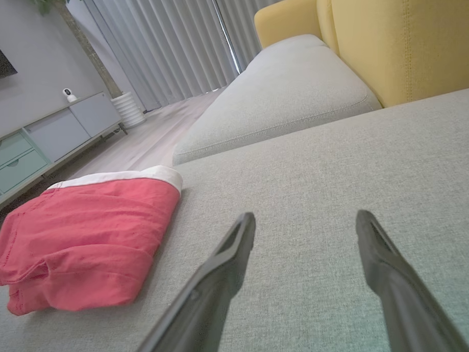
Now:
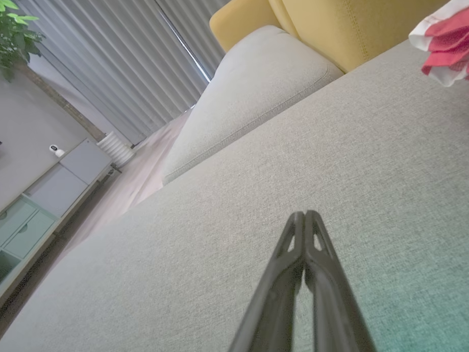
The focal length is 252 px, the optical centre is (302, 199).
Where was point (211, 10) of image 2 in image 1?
[259, 5]
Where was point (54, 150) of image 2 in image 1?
[67, 94]
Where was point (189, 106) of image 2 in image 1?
[212, 89]
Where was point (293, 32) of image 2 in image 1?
[334, 49]
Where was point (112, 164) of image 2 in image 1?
[119, 123]
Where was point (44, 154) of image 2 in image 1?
[55, 95]
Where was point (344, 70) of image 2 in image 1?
[383, 103]
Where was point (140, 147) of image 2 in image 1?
[152, 115]
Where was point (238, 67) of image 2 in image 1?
[275, 67]
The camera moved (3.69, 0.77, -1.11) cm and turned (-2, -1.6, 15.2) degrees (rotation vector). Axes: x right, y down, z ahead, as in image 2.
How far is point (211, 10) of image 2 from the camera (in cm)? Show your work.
In image 1: (259, 5)
Lens distortion: small
Without the rotation = (259, 5) rotated by (2, 1.6, -15.2) degrees = (214, 10)
Shift in x = 214 - 211 = 3 px, too small to triangulate
Depth: about 299.0 cm
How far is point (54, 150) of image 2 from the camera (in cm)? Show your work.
In image 1: (67, 94)
Lens distortion: too large to triangulate
Depth: about 254.2 cm
